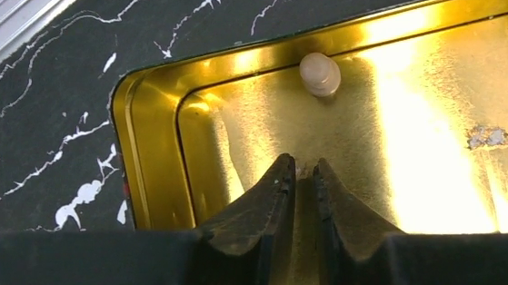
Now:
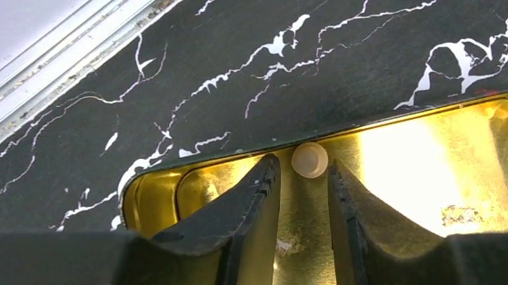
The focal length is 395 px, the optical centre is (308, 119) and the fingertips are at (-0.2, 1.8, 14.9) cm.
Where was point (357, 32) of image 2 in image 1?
out of view
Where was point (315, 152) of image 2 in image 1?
[325, 63]
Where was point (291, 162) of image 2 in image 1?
[299, 75]
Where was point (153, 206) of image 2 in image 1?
[151, 122]
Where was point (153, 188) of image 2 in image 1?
[148, 100]
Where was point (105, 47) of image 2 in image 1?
out of view
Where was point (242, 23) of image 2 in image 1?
out of view
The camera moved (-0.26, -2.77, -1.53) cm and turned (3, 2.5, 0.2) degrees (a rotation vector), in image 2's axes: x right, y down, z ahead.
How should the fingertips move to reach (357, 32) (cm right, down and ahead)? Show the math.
Same point in image 1: out of view, so can't triangulate
Depth ≈ 19.1 cm
Right of the camera = (x - centre x) × depth / focal length = (357 - 308) × 19.1 / 395 = 2.4 cm
Down from the camera = (y - centre y) × depth / focal length = (32 - 119) × 19.1 / 395 = -4.2 cm
From the fingertips = (right, down, depth) - fingertips = (2.4, -4.2, 19.1) - (-0.2, 1.8, 14.9) = (2.6, -6.0, 4.2) cm
If I closed now, would that point be between the fingertips? no
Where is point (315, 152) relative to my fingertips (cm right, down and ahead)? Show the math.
Same point in image 1: (325, 63)
Lens distortion: small
Corrected for the turn = (325, 63) rotated by (-3, -2.5, -0.2) degrees = (308, 84)
Disparity in y = 84 - 152 = -68 px
Pixels from centre = 84 - 119 = -35 px
Depth = (focal length × move down - pixels from centre × move ahead) / disparity = (395 × (-2.77) - (-35) × (-1.53)) / (-68) = (-1094.15 - 53.55) / (-68) = -1147.7 / (-68) = 16.9 cm
Right of the camera = (x - centre x) × depth / focal length = (315 - 308) × 16.9 / 395 = 0.3 cm
Down from the camera = (y - centre y) × depth / focal length = (152 - 119) × 16.9 / 395 = 1.4 cm
From the fingertips = (right, down, depth) - fingertips = (0.3, 1.4, 16.9) - (-0.2, 1.8, 14.9) = (0.5, -0.4, 2.0) cm
If I closed now, would that point be between the fingertips? maybe
